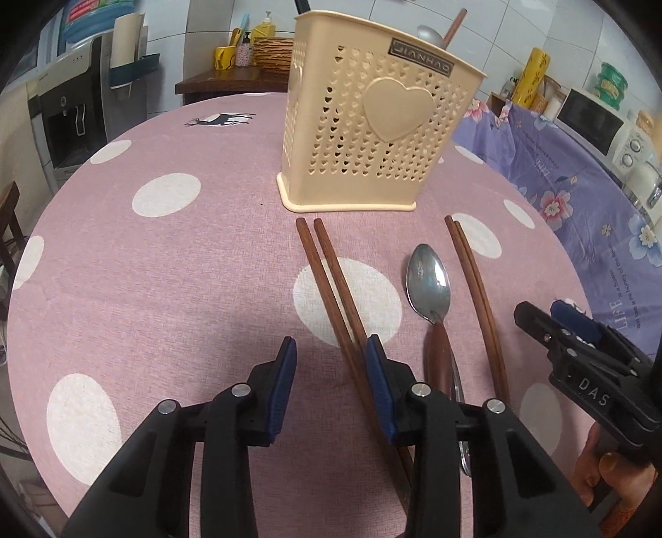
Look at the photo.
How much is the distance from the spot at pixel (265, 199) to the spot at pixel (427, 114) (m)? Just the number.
0.148
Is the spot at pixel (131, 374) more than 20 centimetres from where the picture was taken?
no
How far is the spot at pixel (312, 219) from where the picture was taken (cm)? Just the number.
20.0
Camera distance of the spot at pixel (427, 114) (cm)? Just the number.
15.0
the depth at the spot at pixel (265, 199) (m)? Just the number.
0.204
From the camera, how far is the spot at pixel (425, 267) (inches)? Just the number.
6.6
